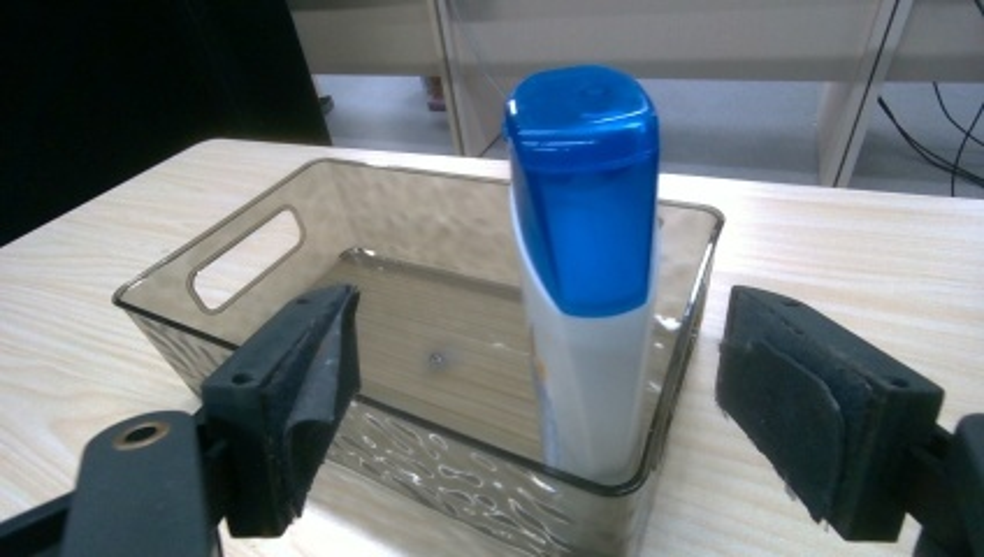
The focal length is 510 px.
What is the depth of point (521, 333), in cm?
30.1
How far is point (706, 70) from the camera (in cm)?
144.7
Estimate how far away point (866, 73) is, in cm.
129.9
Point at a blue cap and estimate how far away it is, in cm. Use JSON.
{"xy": [583, 124], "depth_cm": 10.1}
